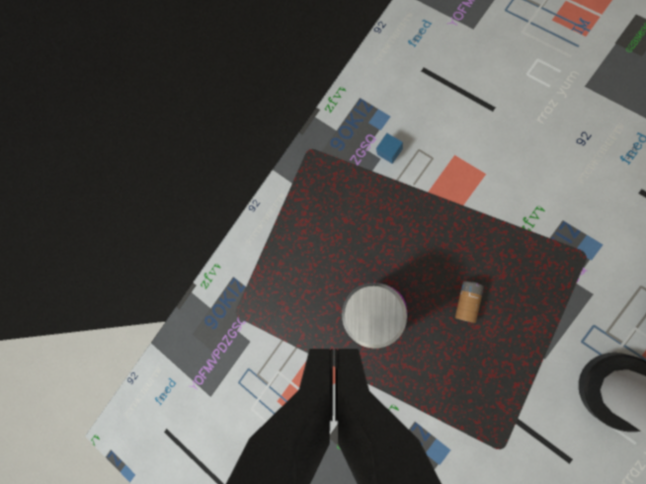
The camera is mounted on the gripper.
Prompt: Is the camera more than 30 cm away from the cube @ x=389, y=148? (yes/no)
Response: Yes

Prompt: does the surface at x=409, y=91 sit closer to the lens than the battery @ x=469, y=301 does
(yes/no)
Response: No

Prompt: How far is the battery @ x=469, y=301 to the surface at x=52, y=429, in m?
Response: 1.654 m

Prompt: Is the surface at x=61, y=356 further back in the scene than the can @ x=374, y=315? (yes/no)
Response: Yes

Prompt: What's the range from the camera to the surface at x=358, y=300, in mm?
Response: 456 mm

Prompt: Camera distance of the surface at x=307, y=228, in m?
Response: 0.594 m

